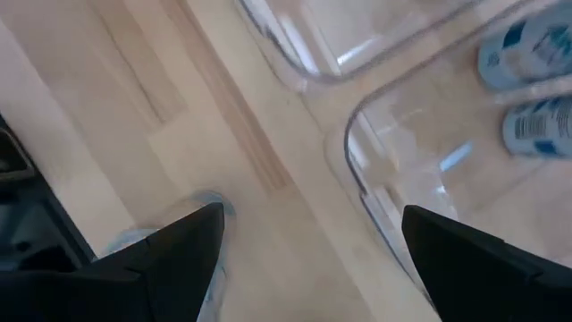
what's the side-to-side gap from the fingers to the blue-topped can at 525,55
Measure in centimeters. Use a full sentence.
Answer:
Compared with the fingertips, the blue-topped can at 525,55 sits off to the side by 17.2 cm to the right.
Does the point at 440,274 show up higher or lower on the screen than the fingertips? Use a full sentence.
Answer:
In the shot, the point at 440,274 appears lower than the fingertips.
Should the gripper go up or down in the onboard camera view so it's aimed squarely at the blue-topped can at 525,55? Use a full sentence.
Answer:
In the wrist camera frame, the gripper points at the blue-topped can at 525,55 by going up.
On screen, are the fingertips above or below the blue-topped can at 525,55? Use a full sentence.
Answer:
The fingertips appear below the blue-topped can at 525,55 in the camera image.
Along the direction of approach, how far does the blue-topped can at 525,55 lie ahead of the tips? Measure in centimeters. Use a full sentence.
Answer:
The forward offset of the blue-topped can at 525,55 from the gripper's fingertips along the tool axis is 14.0 cm.
